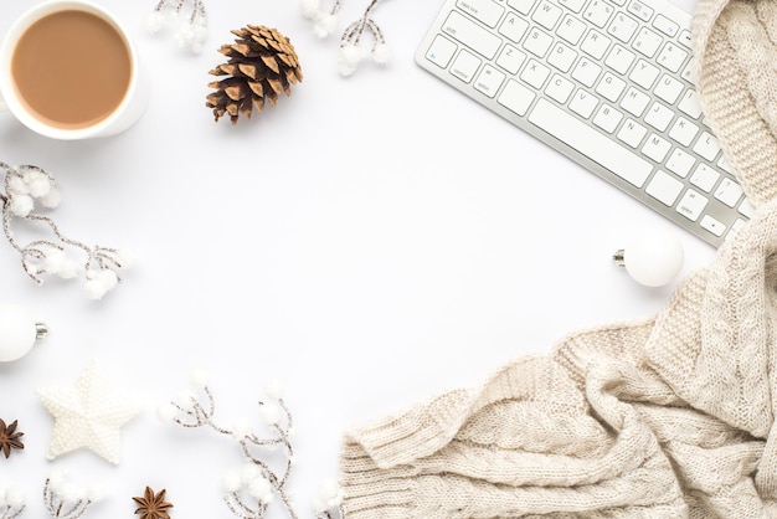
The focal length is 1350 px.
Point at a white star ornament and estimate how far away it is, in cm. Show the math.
Position in the image: (88, 415)
Endpoints: (53, 425), (138, 401)
Span in pixels = sqrt((138 - 53)^2 + (425 - 401)^2) = 88 px
True span ≈ 5.9 cm
Depth = focal length * true span / span in pixels = 1350 * 5.9 / 88 = 90.5 cm
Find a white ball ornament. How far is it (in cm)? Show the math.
Position in the image: (652, 258)
Endpoints: (615, 260), (684, 256)
Span in pixels = sqrt((684 - 615)^2 + (260 - 256)^2) = 69 px
True span ≈ 4.6 cm
Depth = focal length * true span / span in pixels = 1350 * 4.6 / 69 = 90.0 cm
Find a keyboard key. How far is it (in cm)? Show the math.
Position in the image: (591, 143)
Endpoints: (534, 108), (647, 178)
Span in pixels = sqrt((647 - 534)^2 + (178 - 108)^2) = 133 px
True span ≈ 8.9 cm
Depth = focal length * true span / span in pixels = 1350 * 8.9 / 133 = 90.3 cm
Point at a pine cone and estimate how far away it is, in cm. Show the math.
Position in the image: (253, 72)
Endpoints: (215, 118), (284, 36)
Span in pixels = sqrt((284 - 215)^2 + (118 - 36)^2) = 107 px
True span ≈ 7.1 cm
Depth = focal length * true span / span in pixels = 1350 * 7.1 / 107 = 89.6 cm
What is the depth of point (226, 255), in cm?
92.2
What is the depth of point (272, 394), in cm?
91.1
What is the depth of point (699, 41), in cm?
89.2
